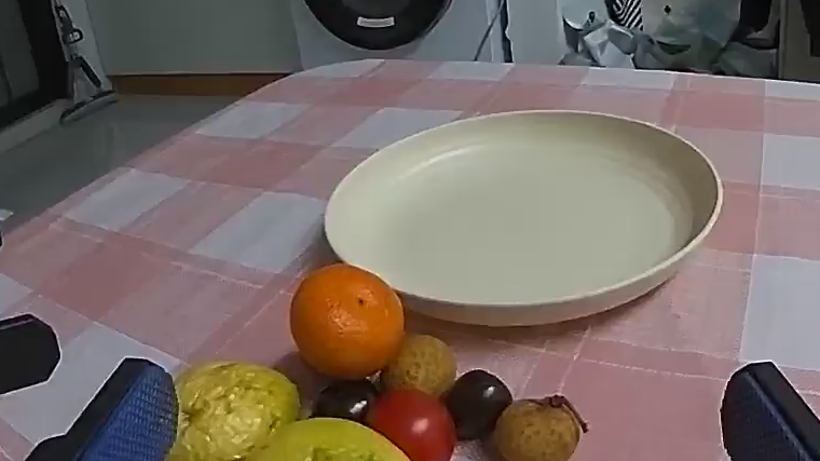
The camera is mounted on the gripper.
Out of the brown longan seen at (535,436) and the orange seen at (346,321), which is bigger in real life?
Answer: orange
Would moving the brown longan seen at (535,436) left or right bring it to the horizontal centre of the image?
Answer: left
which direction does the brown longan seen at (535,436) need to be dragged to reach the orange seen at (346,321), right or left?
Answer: left
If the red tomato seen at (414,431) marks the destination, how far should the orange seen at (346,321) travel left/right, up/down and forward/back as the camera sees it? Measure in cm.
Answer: right by 2.4, down by 3.2 and back by 2.1
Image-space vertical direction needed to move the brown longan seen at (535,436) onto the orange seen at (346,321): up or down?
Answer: up
